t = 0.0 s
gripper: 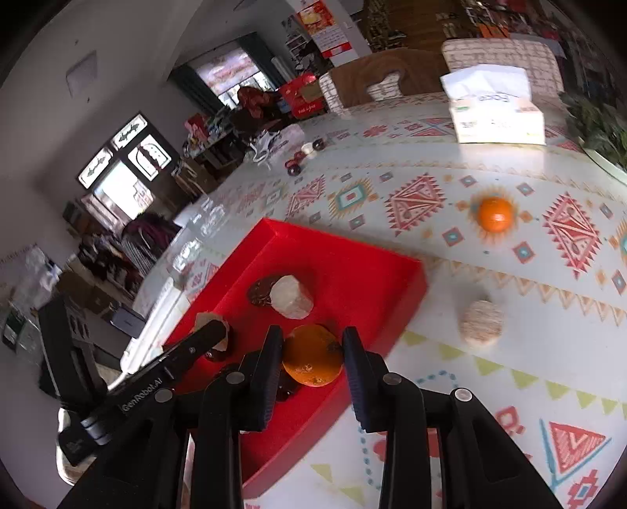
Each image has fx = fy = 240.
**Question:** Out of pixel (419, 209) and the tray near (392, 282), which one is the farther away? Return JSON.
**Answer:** {"value": "pixel (419, 209)"}

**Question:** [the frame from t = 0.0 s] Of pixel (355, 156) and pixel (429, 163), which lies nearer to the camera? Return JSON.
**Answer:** {"value": "pixel (429, 163)"}

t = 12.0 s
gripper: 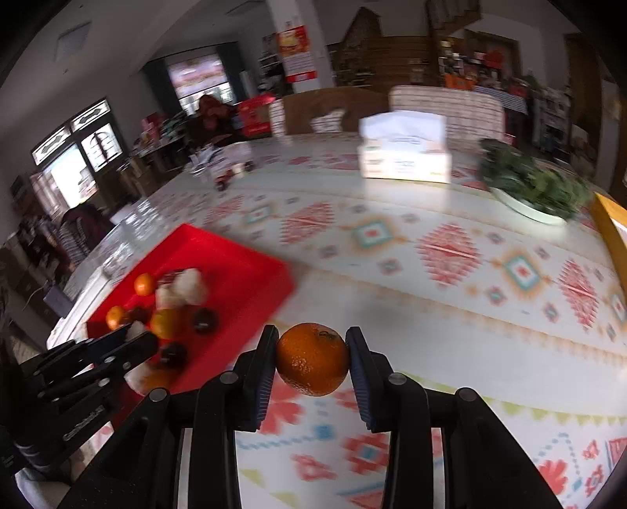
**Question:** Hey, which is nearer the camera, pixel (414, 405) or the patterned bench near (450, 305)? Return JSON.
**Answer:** {"value": "pixel (414, 405)"}

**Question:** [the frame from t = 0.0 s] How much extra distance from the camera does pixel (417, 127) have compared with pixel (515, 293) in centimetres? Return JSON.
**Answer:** {"value_cm": 20.2}

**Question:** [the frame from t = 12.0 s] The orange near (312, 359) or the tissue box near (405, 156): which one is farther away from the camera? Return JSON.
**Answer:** {"value": "tissue box"}

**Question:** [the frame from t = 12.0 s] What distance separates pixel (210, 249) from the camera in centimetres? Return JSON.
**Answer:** {"value_cm": 31.3}

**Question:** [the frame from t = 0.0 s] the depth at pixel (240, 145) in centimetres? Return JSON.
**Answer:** {"value_cm": 317.3}

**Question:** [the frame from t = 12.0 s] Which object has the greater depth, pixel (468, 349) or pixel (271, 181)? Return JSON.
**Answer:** {"value": "pixel (271, 181)"}

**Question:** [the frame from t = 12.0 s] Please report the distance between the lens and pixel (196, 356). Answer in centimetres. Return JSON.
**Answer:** {"value_cm": 19.9}

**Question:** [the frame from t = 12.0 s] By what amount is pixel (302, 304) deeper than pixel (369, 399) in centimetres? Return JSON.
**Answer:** {"value_cm": 15.1}

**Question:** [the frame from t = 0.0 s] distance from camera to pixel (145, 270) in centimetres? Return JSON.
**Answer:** {"value_cm": 96.0}

